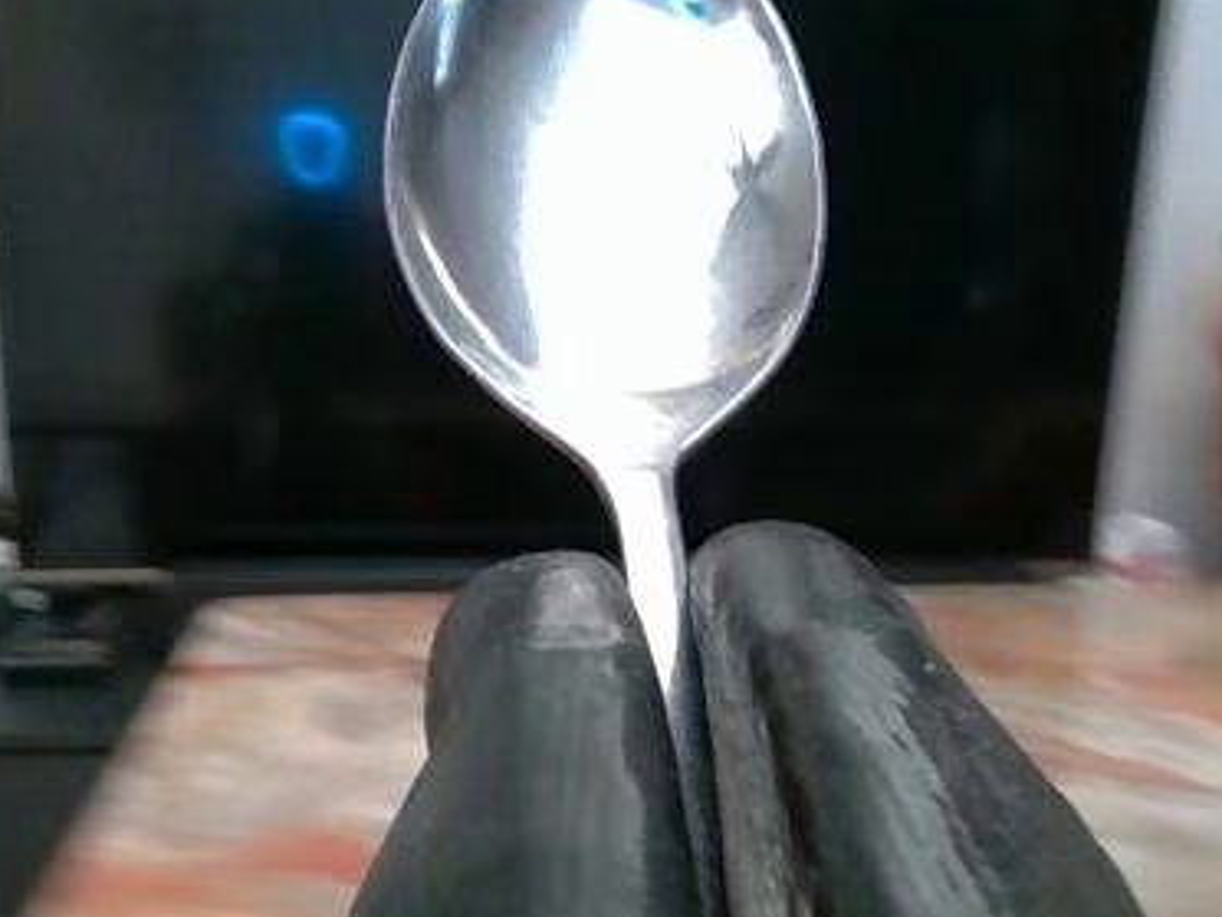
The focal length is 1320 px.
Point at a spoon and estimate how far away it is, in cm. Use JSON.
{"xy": [612, 149], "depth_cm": 11.8}
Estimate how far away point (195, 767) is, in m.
0.618
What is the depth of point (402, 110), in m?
0.123
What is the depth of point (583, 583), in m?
0.089
